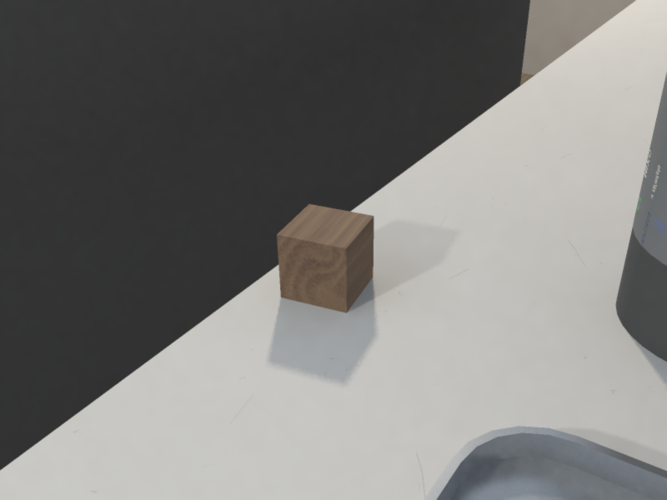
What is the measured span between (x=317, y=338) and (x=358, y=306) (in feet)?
0.100

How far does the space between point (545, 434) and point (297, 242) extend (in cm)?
13.2

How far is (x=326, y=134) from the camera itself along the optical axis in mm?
795

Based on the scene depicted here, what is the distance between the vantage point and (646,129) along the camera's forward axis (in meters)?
0.512

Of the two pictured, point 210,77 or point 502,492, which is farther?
point 210,77

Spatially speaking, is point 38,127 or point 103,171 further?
point 103,171

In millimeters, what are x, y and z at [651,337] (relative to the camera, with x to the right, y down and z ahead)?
(130, 36, 284)

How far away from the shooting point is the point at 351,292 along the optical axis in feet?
1.032

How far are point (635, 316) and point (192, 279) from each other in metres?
0.449

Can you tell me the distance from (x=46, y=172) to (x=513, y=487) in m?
0.395

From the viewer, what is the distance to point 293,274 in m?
0.316

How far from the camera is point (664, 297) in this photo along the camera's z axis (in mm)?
274

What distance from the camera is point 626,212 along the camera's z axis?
0.397 meters

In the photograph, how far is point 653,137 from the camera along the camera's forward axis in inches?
10.84

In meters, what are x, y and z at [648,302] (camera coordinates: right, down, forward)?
(0.127, 0.021, 0.282)

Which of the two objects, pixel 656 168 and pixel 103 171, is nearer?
pixel 656 168

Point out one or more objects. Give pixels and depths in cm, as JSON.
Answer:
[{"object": "block", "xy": [326, 257], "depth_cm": 30.4}]

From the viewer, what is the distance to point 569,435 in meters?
0.228
